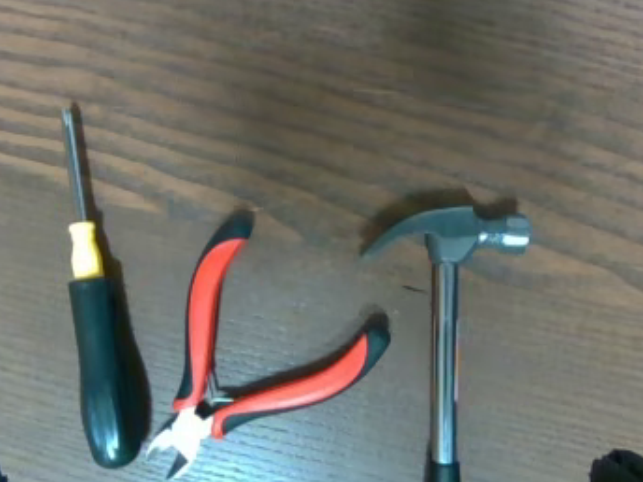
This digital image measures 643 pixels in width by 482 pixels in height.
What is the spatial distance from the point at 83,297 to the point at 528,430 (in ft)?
0.623

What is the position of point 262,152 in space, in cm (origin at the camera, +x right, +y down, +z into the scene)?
(-2.5, -3.8, 26.0)

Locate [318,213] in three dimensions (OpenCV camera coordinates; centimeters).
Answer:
(-0.2, -1.1, 25.9)

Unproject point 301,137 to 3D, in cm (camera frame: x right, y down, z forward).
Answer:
(-0.9, -4.4, 26.1)

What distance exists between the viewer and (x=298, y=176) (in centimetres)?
26.0

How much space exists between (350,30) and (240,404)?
0.539 feet

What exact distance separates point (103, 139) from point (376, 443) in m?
0.174

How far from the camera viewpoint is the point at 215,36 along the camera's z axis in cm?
26.5

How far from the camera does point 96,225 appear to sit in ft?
0.843

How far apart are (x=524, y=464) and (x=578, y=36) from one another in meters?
0.182

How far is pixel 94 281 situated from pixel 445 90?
0.546ft

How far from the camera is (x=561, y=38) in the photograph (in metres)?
0.266

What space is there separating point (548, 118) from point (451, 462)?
0.150 metres

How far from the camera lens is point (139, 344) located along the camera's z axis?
253 millimetres

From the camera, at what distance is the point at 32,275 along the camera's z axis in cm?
25.5

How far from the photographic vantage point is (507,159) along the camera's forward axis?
261 millimetres

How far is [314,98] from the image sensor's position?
26.3 cm

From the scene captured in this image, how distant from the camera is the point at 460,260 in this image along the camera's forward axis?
25.0cm
